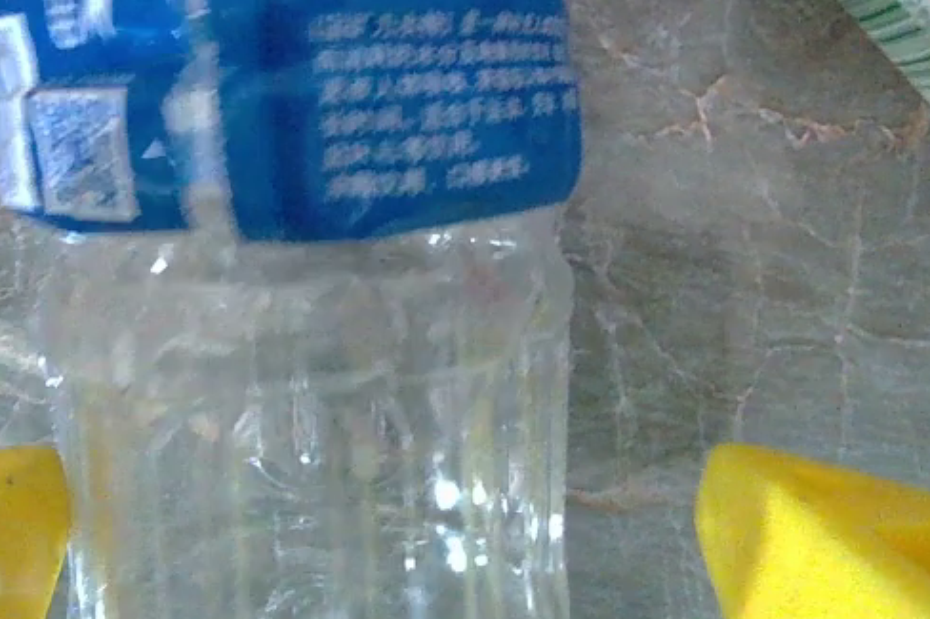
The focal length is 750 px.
In order to be centred horizontally, the blue-labelled bottle at pixel (296, 132) would have to be shifted to the right.
best vertical move in the frame to get closer to the blue-labelled bottle at pixel (296, 132): up
